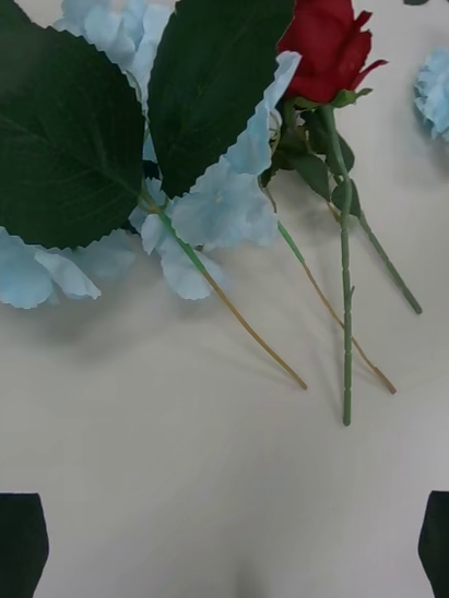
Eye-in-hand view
Q1. Tell me the distance from the viewpoint to the surface at column 215, row 354. Report lengths in millimetres. Leave out the unit.
A1. 309

Q2. Which one's nearer, the surface at column 352, row 435 or the surface at column 47, row 160?
A2. surface at column 47, row 160

Q3. What's the as-the-crow-flies distance from the surface at column 215, row 354 to the surface at column 104, row 529 in millimetres? Leave out the unit.
A3. 130

Q4. Find the distance between the surface at column 73, row 517 and the camera. Report lengths in millimetres. Leave out the unit.
A4. 255

Q5. what depth is the surface at column 284, row 309 at
Report lengths in millimetres. Leave out the unit.
A5. 340

Q6. How much is the distance from the surface at column 47, row 160 to the surface at column 284, row 309 in millimetres? Leave out the unit.
A6. 212

